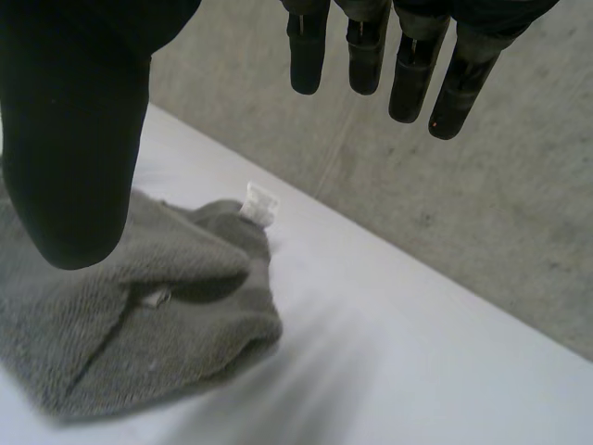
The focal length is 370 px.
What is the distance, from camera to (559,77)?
51.8 cm

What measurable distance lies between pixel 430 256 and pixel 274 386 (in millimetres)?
403

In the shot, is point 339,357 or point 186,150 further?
point 186,150

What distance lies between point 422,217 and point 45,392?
57.8 cm

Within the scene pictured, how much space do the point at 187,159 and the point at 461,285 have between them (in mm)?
559

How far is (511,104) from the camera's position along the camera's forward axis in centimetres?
55.2

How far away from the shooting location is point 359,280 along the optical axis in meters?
0.558

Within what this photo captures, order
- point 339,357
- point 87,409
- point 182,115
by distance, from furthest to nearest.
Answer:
point 182,115
point 339,357
point 87,409

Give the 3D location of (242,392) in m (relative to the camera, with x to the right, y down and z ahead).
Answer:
(-0.050, 0.169, 0.355)

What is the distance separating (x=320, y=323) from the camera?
0.459 m

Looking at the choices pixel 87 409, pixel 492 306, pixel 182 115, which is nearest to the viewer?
pixel 87 409

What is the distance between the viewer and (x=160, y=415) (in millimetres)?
314

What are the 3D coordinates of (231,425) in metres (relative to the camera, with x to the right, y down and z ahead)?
(-0.056, 0.186, 0.327)

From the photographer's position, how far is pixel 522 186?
56.7 cm

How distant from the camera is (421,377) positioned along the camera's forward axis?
443mm

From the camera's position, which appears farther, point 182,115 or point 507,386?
point 182,115

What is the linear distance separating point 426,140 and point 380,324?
32.3 centimetres

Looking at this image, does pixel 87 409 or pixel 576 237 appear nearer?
pixel 87 409

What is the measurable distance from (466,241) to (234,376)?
454mm

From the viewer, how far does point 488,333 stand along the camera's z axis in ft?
1.811

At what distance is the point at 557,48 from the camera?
0.513m

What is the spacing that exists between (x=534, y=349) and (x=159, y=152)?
0.721 metres

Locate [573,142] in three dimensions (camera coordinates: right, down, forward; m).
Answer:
(0.407, -0.112, 0.525)
